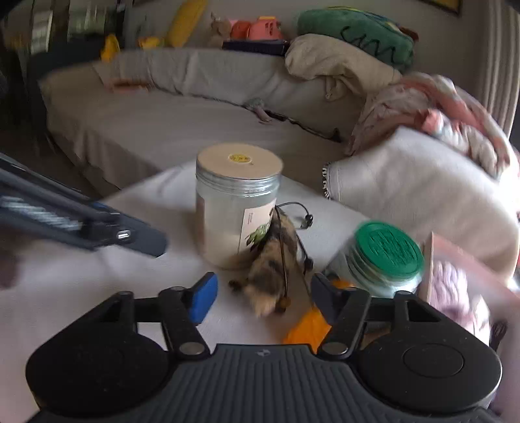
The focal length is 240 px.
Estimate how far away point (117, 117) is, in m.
0.781
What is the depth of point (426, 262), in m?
0.196
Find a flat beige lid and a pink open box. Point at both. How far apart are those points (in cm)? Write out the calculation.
Flat beige lid: at (238, 165), depth: about 19.1 cm
Pink open box: at (468, 260), depth: about 20.1 cm
Offset across the image: about 26.9 cm
Depth offset = 20.1 - 19.1 = 1.0 cm
Total distance = sqrt(offset across the image^2 + depth offset^2) = sqrt(26.9^2 + 1.0^2) = 26.9 cm
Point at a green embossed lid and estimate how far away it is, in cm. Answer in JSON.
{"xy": [386, 254], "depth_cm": 16.5}
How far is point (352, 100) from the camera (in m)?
0.767
